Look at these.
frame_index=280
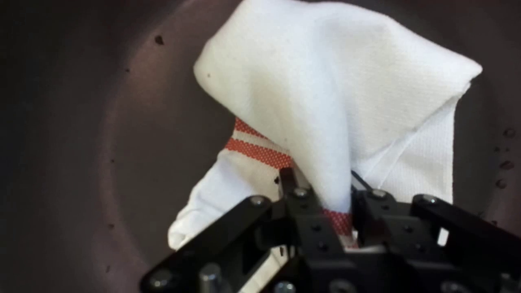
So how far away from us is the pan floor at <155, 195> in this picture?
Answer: 179 mm
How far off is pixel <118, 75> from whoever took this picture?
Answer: 162 mm
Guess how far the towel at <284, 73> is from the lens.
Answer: 131 mm
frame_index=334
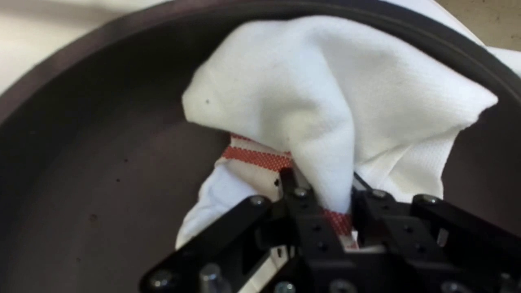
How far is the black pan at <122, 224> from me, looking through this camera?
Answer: 174 mm
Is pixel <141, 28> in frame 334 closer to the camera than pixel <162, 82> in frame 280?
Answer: yes
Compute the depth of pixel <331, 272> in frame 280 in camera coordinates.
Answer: 77 mm
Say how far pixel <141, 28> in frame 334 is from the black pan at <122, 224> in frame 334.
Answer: 113 mm
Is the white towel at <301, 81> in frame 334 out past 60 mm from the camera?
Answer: yes
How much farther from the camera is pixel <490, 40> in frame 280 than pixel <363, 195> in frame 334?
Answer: 24 mm
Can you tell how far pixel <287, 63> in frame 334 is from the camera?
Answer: 128 mm
